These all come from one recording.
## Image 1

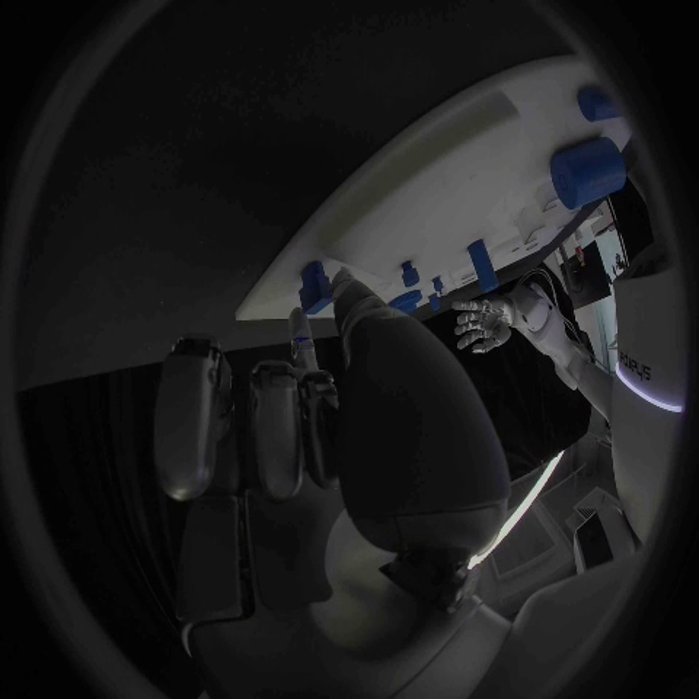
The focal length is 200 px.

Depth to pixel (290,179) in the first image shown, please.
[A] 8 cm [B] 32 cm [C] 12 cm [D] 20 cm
A
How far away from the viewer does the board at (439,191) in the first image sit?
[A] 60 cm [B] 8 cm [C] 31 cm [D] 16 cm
B
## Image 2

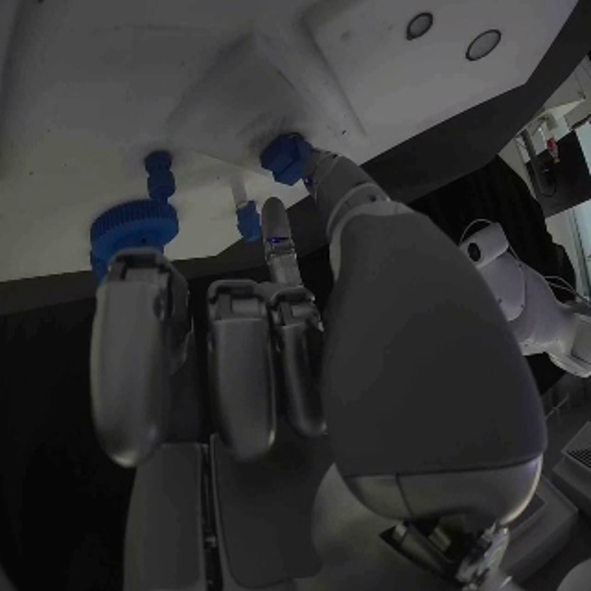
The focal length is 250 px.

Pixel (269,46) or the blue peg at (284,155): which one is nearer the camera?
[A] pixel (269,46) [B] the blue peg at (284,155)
A
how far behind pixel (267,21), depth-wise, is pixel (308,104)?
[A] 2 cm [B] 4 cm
B
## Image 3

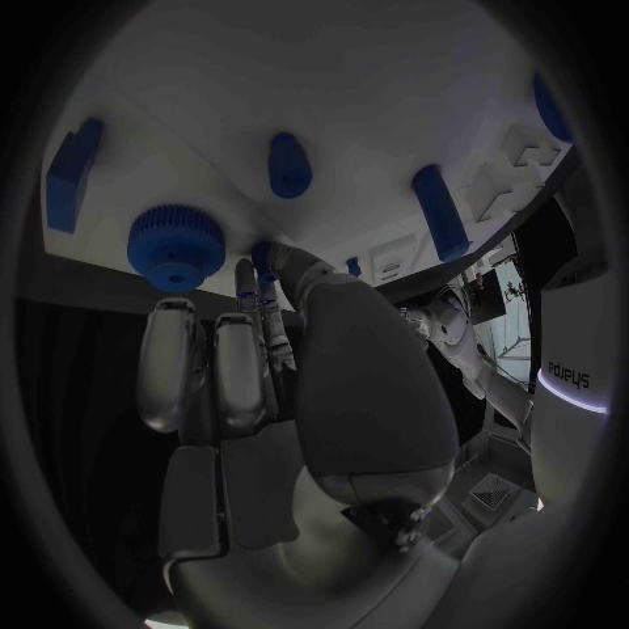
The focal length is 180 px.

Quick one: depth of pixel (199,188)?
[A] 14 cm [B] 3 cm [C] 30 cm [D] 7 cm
D
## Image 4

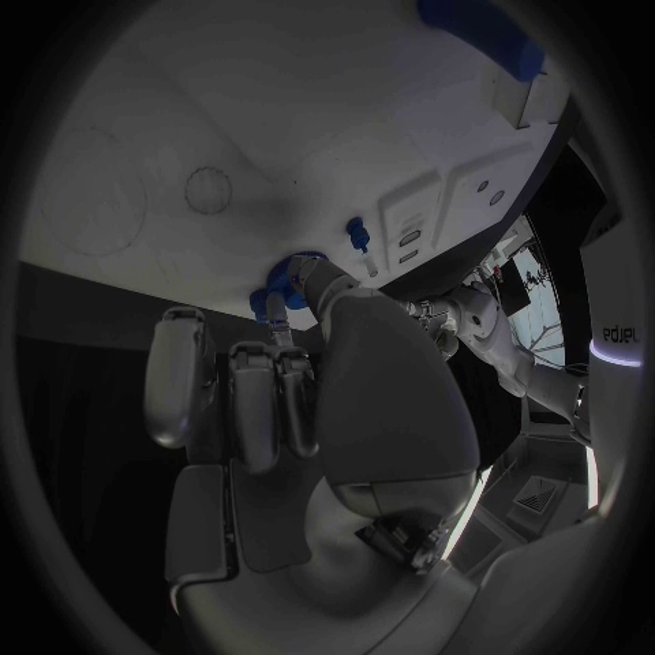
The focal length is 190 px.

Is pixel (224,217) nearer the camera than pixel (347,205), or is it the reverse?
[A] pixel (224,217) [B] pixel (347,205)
A
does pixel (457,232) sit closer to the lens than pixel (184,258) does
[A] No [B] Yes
A
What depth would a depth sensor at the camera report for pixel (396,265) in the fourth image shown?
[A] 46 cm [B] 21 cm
B
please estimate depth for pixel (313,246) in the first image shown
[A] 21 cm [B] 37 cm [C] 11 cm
C
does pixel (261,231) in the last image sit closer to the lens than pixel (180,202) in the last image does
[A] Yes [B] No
B
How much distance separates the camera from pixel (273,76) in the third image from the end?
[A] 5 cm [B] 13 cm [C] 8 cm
C
